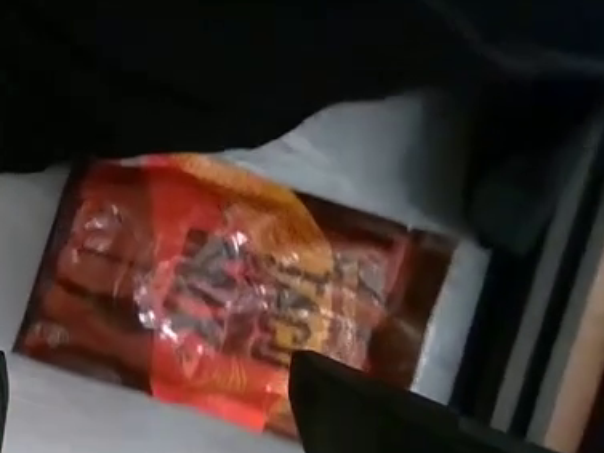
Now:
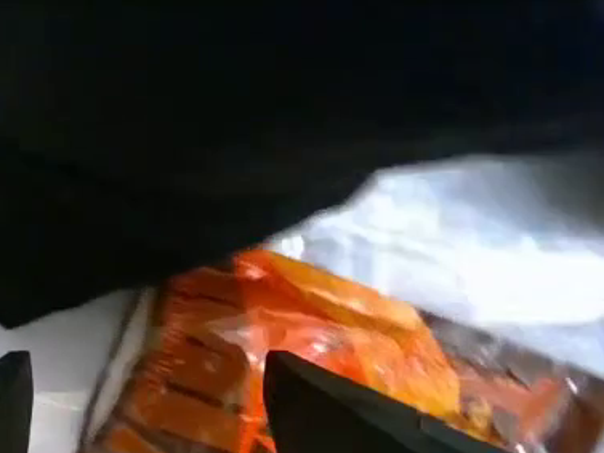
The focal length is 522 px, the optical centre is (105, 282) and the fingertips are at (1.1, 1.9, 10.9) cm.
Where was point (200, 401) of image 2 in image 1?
[118, 268]
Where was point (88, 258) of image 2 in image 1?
[55, 129]
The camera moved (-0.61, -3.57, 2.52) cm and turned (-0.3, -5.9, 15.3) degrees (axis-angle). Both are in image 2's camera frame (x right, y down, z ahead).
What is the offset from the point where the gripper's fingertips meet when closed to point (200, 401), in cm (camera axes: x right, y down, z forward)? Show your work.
Match in image 1: (118, 268)
Lens distortion: small
With the camera's turn undone = (118, 268) rotated by (0.3, 5.9, -15.3) degrees = (167, 255)
Shift in y = 255 − 401 = -146 px
Pixels from centre = 255 − 282 = -27 px
Depth = (focal length × move down − pixels from centre × move ahead) ÷ shift = (522 × (-3.57) − (-27) × 2.52) ÷ (-146) = (-1863.54 − (-68.04)) ÷ (-146) = -1795.5 ÷ (-146) = 12.3 cm
Right of the camera = (x − centre x) × depth ÷ focal length = (200 − 105) × 12.3 ÷ 522 = 2.2 cm
Down from the camera = (y − centre y) × depth ÷ focal length = (401 − 282) × 12.3 ÷ 522 = 2.8 cm
Offset = (right, down, depth) − fingertips = (2.2, 2.8, 12.3) − (1.1, 1.9, 10.9) = (1.1, 0.9, 1.4) cm
Between the fingers? maybe
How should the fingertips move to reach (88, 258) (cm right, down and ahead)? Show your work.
Match in image 1: (55, 129)
Lens distortion: small
With the camera's turn undone = (55, 129) rotated by (0.3, 5.9, -15.3) degrees = (70, 139)
Shift in y = 139 − 258 = -119 px
Pixels from centre = 139 − 282 = -143 px
Depth = (focal length × move down − pixels from centre × move ahead) ÷ shift = (522 × (-3.57) − (-143) × 2.52) ÷ (-119) = (-1863.54 − (-360.36)) ÷ (-119) = -1503.18 ÷ (-119) = 12.6 cm
Right of the camera = (x − centre x) × depth ÷ focal length = (88 − 105) × 12.6 ÷ 522 = -0.4 cm
Down from the camera = (y − centre y) × depth ÷ focal length = (258 − 282) × 12.6 ÷ 522 = -0.6 cm
Offset = (right, down, depth) − fingertips = (-0.4, -0.6, 12.6) − (1.1, 1.9, 10.9) = (-1.5, -2.5, 1.7) cm
Between the fingers? no
